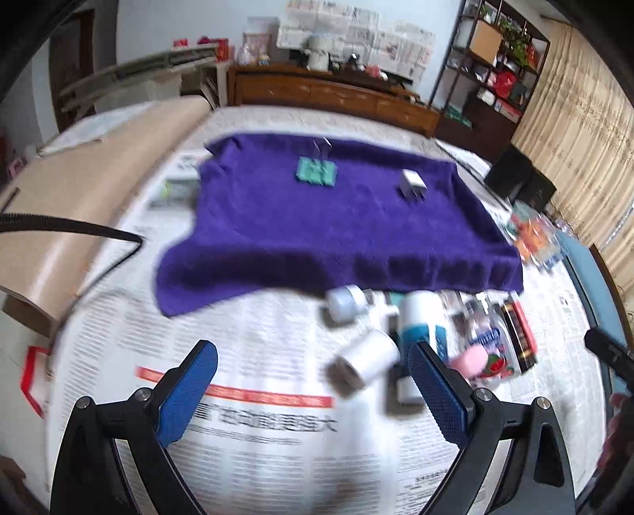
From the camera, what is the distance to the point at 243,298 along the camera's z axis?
0.175 metres

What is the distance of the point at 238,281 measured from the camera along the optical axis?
0.555 feet

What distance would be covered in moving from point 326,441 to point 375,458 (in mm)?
35

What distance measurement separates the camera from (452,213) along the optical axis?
289mm

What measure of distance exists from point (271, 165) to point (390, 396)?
275 mm

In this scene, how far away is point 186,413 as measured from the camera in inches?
2.84

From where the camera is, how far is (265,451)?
0.381 ft

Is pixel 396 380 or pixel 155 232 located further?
pixel 155 232

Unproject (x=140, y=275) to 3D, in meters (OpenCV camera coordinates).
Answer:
(-0.146, -0.001, 0.170)

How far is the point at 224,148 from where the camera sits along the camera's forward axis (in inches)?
9.58

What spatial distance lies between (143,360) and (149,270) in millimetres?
79

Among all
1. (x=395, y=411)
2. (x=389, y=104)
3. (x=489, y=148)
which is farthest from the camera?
(x=489, y=148)

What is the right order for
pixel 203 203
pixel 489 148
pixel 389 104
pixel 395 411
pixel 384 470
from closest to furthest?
pixel 384 470 → pixel 395 411 → pixel 203 203 → pixel 389 104 → pixel 489 148

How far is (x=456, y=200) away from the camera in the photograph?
0.302 meters

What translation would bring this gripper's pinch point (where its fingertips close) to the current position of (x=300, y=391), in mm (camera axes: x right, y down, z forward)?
(-8, 38, 12)

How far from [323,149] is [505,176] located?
0.387m

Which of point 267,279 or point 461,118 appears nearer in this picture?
point 267,279

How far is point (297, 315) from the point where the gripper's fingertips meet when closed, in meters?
0.045

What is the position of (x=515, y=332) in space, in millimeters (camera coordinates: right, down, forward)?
(210, 59, 183)

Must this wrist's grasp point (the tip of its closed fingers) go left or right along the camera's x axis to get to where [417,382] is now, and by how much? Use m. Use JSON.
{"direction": "right", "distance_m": 0.048}

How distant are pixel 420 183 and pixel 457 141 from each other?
7.891 ft

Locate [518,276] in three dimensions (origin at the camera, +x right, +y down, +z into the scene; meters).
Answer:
(0.258, 0.001, 0.225)

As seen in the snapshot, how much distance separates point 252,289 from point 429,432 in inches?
6.61

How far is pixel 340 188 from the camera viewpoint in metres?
0.269

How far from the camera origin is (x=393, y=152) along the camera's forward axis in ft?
1.001

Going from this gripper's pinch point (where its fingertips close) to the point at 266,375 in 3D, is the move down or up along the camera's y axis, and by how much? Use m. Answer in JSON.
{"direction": "down", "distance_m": 0.029}

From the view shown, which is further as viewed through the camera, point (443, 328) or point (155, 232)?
point (155, 232)
